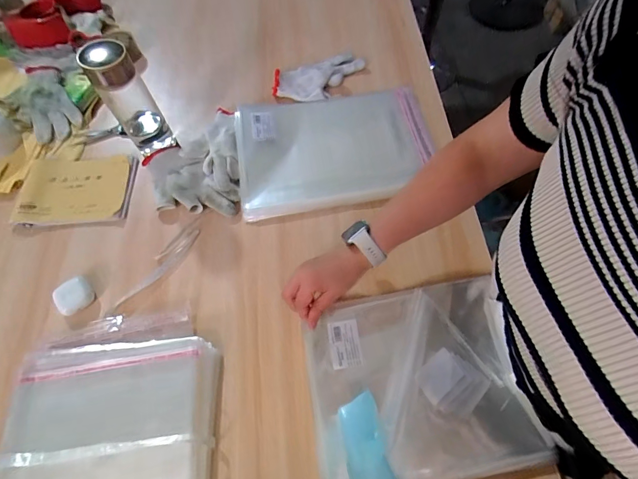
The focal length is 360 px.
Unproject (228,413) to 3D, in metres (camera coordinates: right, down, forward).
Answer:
(-0.115, 0.220, 0.458)

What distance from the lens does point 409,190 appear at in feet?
1.471

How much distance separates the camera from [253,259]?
0.555 m

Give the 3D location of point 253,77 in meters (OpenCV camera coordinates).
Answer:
(-0.143, -0.353, 0.789)

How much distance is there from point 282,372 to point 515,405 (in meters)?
0.295

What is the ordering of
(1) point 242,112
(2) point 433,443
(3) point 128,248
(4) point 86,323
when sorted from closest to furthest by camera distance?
1. (2) point 433,443
2. (4) point 86,323
3. (3) point 128,248
4. (1) point 242,112

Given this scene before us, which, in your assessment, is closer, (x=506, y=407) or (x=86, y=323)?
(x=506, y=407)

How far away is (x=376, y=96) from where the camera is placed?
670mm

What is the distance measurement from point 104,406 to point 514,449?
49.1cm

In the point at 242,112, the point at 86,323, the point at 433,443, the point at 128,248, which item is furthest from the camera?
the point at 242,112

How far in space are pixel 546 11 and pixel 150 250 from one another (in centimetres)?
227.9

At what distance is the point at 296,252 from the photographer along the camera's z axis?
55.7 cm

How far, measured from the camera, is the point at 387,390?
1.495 ft

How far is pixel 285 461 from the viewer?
435 millimetres

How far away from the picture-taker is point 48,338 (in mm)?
511

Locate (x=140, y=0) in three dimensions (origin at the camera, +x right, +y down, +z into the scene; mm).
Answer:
(-539, -721, 1094)

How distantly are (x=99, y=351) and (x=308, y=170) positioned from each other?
40.2cm

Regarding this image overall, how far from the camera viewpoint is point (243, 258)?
0.556 m

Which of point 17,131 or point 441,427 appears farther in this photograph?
point 17,131

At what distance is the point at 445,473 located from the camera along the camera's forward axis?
41.5 cm

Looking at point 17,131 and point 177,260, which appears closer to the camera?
point 177,260

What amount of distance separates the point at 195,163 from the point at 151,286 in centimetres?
22.4

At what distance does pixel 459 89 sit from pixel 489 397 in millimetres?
1591
